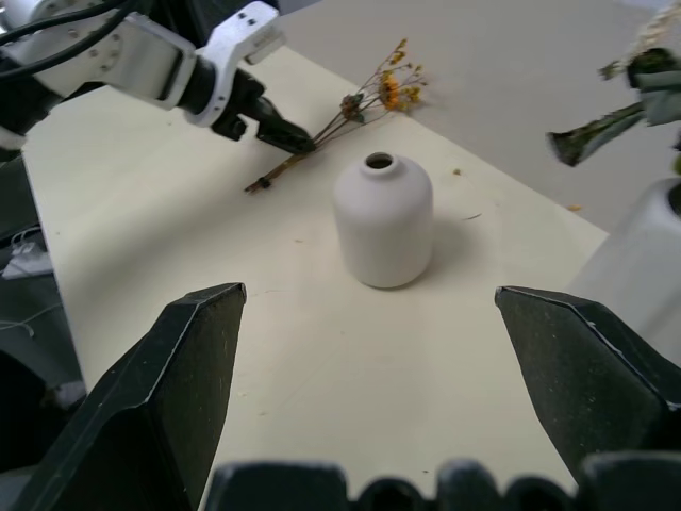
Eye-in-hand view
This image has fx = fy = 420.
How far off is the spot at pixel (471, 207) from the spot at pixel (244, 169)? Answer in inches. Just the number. 9.3
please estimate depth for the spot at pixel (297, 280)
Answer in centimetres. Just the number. 35.1
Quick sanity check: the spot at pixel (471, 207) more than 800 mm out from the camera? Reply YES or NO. NO.
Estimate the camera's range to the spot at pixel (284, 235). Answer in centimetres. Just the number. 38.5
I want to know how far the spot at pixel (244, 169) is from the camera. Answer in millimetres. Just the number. 452
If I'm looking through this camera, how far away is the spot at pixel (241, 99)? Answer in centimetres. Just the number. 38.9
